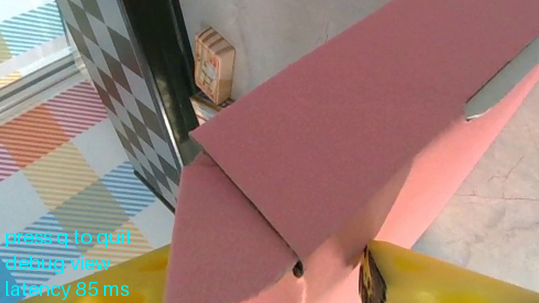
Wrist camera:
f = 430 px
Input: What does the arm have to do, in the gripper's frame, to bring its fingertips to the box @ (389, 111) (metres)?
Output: 0.021 m right, 0.034 m up, 0.006 m forward
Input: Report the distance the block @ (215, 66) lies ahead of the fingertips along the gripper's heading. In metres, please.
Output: 0.224 m
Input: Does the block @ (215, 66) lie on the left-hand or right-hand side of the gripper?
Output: Left
